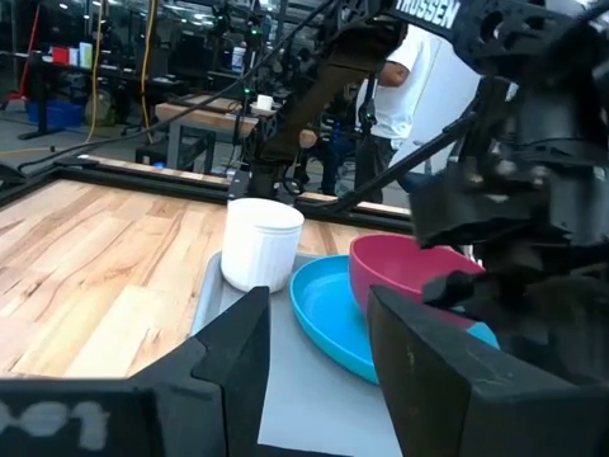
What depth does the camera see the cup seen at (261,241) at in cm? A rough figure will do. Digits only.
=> 43
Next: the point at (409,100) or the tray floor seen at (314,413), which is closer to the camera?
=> tray floor seen at (314,413)
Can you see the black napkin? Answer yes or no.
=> No
